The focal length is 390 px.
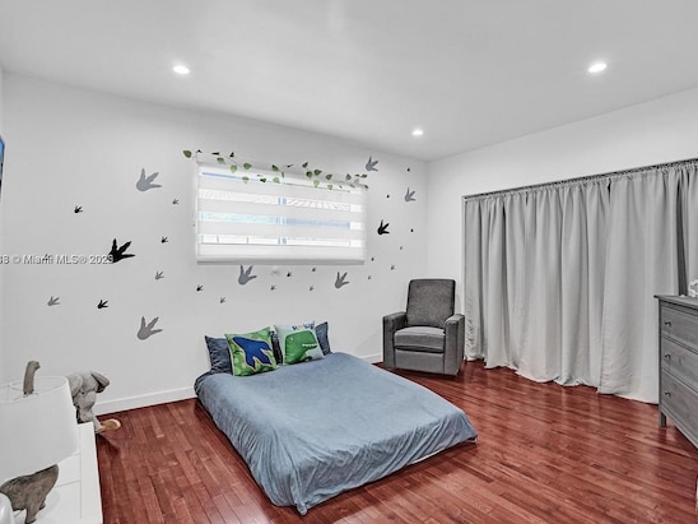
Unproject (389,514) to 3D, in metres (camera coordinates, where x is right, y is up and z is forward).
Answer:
(0.21, -1.33, 2.08)

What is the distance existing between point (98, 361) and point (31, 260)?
97 cm

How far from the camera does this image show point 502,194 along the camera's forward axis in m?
4.80

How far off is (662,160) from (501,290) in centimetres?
210

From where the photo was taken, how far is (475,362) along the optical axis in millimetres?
5036

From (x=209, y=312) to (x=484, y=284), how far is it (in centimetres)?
330

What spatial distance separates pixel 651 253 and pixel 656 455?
1.80 meters

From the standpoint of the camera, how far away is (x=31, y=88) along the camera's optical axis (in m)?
3.14

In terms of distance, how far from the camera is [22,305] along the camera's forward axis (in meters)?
3.13

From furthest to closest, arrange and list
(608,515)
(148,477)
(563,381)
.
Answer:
(563,381) > (148,477) > (608,515)

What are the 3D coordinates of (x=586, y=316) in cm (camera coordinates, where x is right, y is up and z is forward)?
(251, -58, 410)

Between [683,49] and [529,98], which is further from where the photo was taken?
[529,98]

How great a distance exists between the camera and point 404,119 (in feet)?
13.0

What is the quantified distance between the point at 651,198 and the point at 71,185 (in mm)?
5063

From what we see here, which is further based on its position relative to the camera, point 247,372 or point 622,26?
point 247,372

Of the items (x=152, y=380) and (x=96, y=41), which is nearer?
(x=96, y=41)

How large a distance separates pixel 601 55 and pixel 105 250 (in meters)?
4.16

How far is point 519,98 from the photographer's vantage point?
3447 millimetres

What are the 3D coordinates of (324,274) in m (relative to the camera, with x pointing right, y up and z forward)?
(-0.29, -0.15, 4.66)

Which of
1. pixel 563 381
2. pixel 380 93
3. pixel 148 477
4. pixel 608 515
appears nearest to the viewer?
pixel 608 515

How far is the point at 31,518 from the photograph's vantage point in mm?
1513

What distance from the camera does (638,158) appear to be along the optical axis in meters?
3.53

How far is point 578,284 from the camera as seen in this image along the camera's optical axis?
4.12 metres
